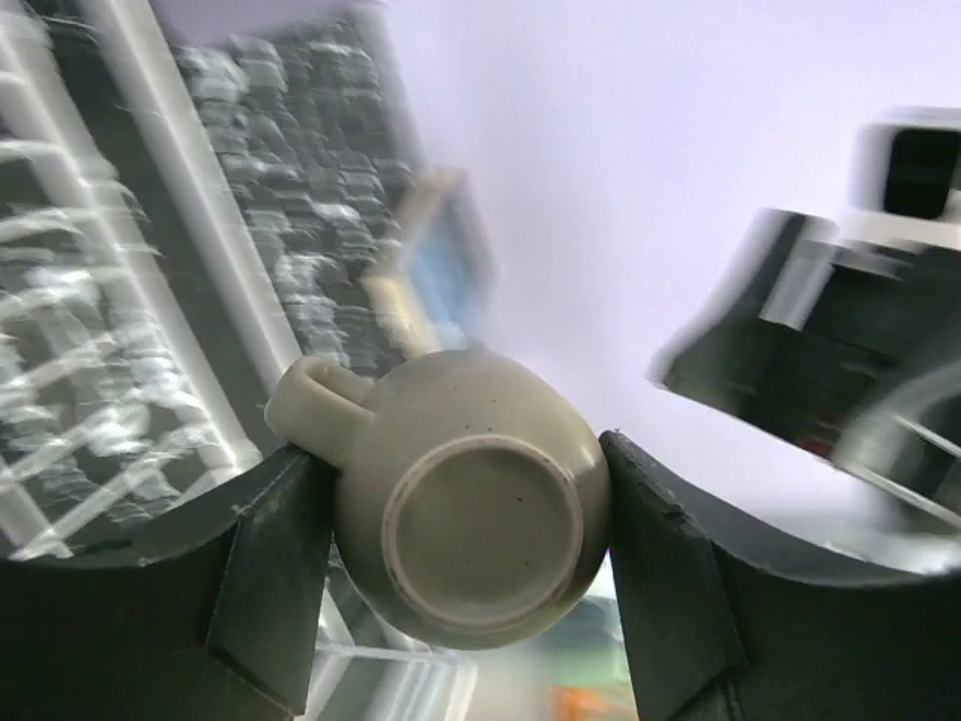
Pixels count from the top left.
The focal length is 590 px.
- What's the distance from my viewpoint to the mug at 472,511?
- 112mm
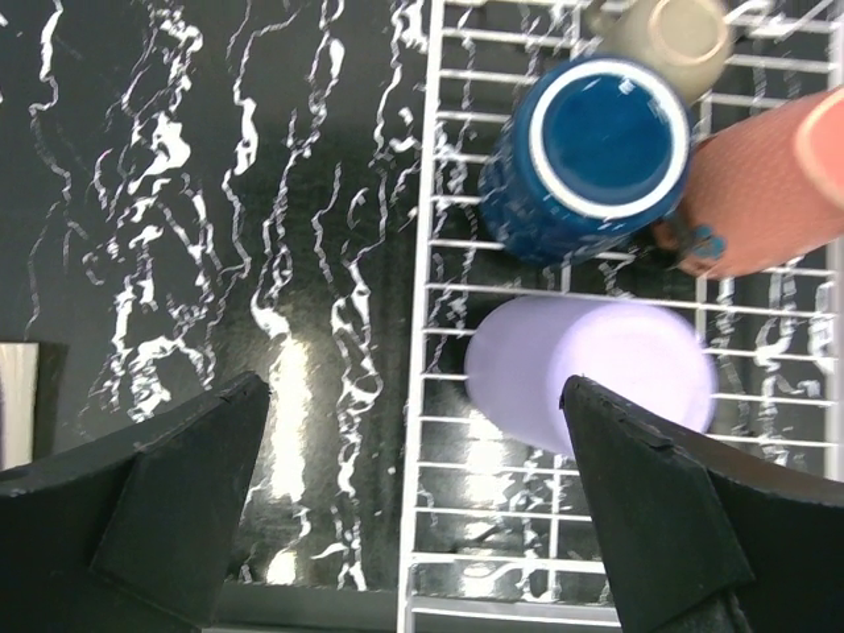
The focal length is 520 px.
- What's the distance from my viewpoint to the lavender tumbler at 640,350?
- 177mm
